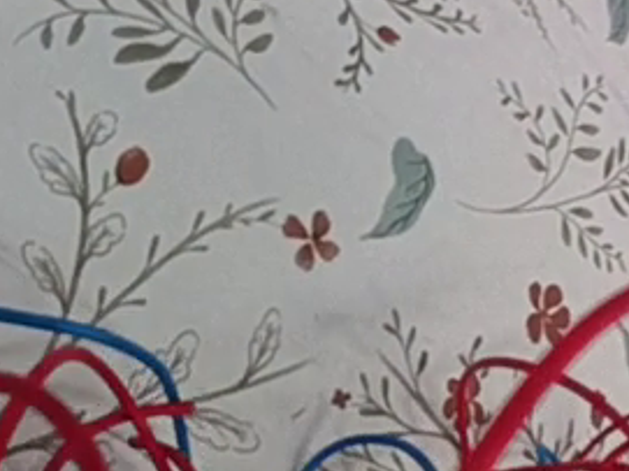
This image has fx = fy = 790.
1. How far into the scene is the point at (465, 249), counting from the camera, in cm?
17.8 centimeters.
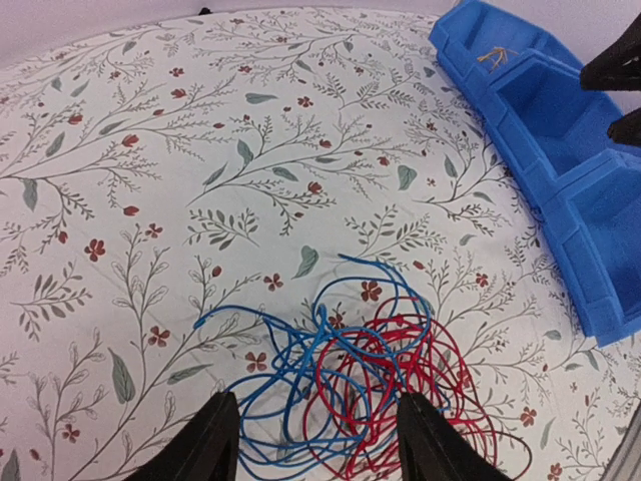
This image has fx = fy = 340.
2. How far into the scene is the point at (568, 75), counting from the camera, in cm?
31.9 centimeters.
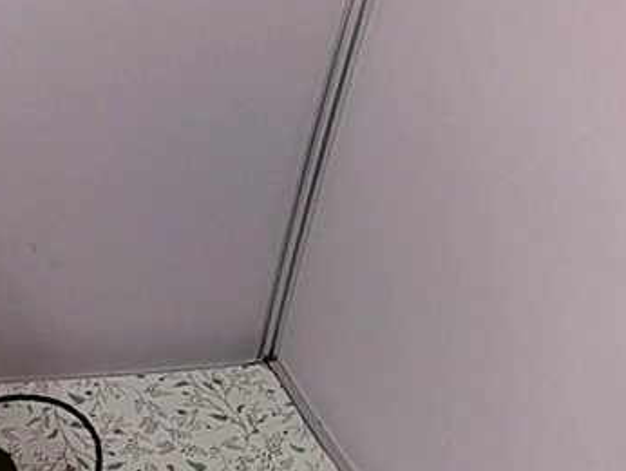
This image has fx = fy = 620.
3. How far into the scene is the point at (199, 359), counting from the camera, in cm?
112.0 centimeters.
